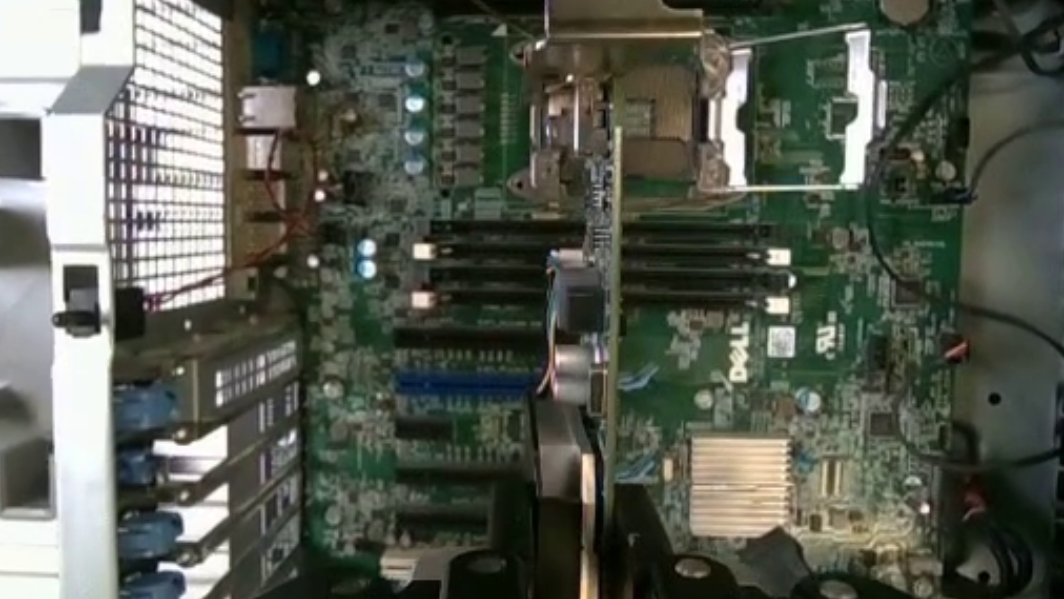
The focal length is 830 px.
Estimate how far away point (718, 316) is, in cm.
35.6
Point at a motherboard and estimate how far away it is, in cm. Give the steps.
Position in the image: (783, 387)
Edges: (294, 225), (960, 253)
Size in pixels = sqrt((960 - 294)^2 + (253 - 225)^2) = 667 px
True size: about 28.5 cm
Distance = focal length * true size / size in pixels = 830 * 28.5 / 667 = 35.5 cm
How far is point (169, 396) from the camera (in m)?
0.258
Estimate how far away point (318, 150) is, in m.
0.363
